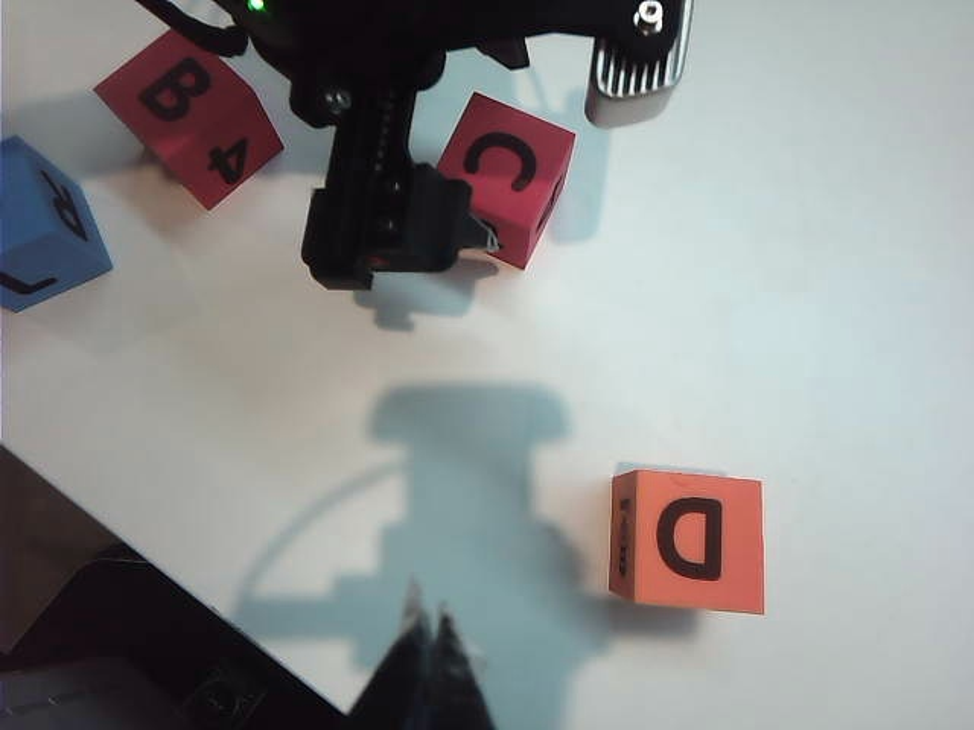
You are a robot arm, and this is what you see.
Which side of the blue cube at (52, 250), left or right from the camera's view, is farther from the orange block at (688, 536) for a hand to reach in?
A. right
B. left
B
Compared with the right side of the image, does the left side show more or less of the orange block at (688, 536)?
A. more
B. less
B
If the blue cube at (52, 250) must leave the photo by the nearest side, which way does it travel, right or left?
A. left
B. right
A
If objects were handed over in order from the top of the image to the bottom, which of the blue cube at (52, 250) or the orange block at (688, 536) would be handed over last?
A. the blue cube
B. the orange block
B
